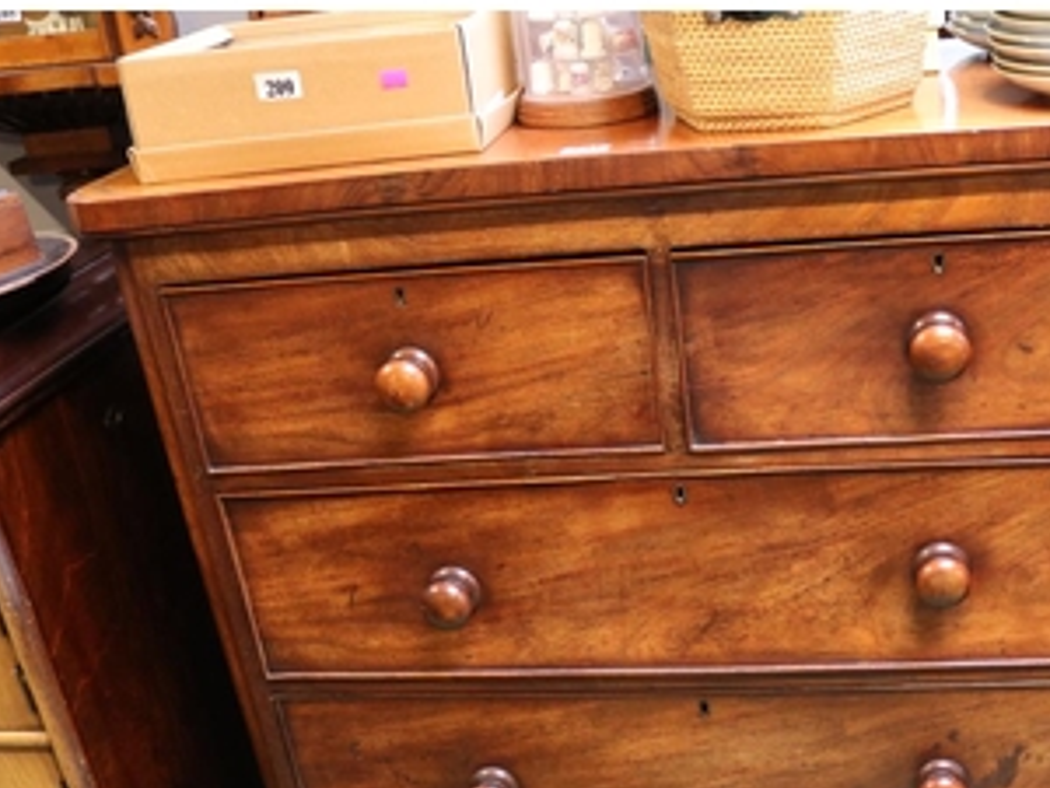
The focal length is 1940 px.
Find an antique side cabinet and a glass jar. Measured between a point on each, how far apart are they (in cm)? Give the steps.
Antique side cabinet: pixel (736, 586), depth ≈ 193.4 cm
Glass jar: pixel (582, 68), depth ≈ 187.0 cm
Difference across the image ≈ 52.1 cm
Depth difference = 193.4 - 187.0 = 6.4 cm
Straight-line distance = sqrt(difference across the image^2 + depth difference^2) = sqrt(52.1^2 + 6.4^2) = 52.5 cm
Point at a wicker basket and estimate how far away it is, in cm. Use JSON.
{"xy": [785, 64], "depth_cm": 171.4}
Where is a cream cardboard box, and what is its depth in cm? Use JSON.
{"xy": [320, 92], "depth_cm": 177.2}
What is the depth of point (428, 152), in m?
1.79
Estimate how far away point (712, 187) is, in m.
1.75
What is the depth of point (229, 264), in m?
1.83
